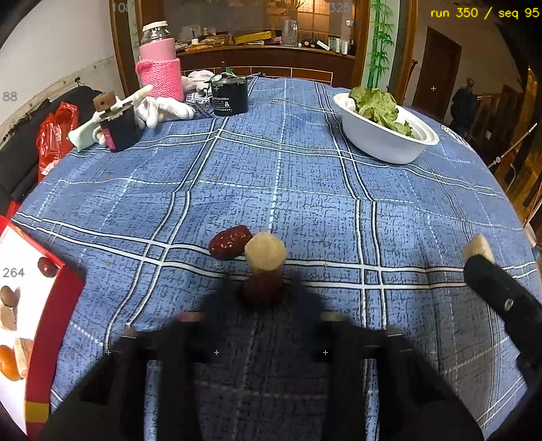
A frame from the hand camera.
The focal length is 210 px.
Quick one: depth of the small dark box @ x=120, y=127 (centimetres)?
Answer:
About 21.9 cm
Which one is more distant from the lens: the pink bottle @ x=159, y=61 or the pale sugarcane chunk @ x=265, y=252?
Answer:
The pink bottle
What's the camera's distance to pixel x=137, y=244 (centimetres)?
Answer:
About 14.2 cm
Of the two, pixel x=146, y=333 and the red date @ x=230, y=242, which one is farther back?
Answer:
The red date @ x=230, y=242
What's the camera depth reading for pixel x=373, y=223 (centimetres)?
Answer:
About 15.6 cm
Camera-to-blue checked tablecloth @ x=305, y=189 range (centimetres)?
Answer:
About 17.9 cm
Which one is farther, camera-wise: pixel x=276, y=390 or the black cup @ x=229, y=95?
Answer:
The black cup @ x=229, y=95
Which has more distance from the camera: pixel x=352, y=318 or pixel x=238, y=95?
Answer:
Pixel x=238, y=95
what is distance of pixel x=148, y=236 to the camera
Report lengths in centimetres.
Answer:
About 14.6 cm
